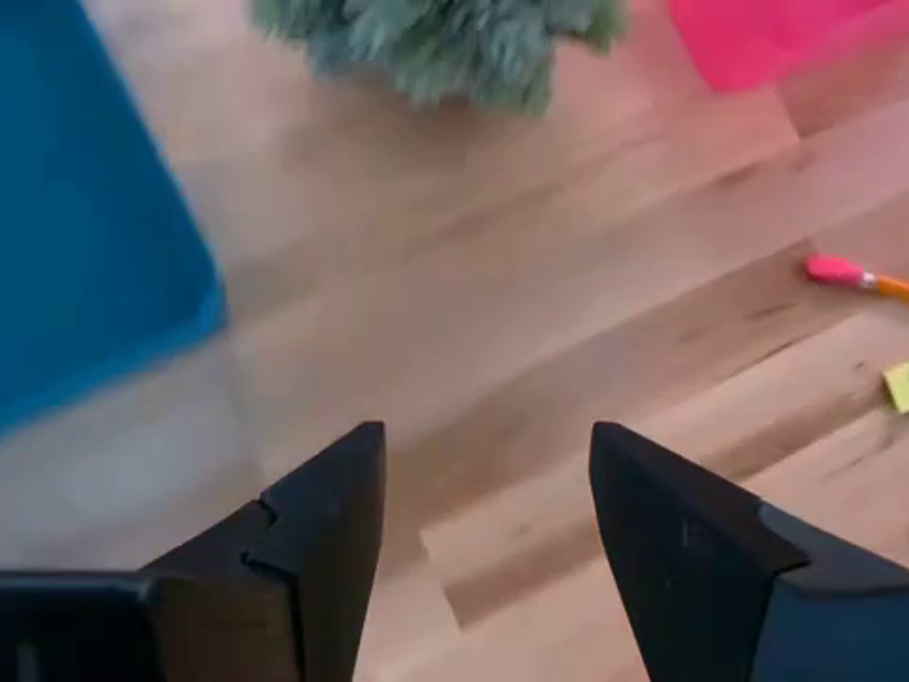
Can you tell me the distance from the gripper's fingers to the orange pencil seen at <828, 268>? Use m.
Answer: 0.254
